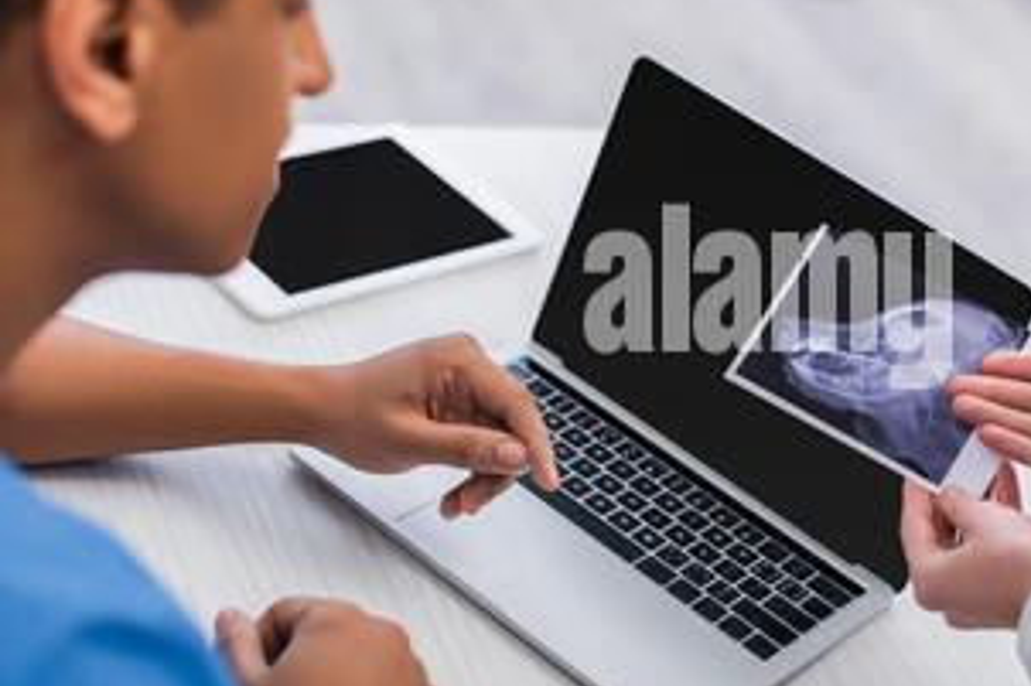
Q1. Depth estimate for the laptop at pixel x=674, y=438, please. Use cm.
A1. About 169 cm.

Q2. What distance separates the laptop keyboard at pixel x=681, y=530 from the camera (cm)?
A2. About 164 cm.

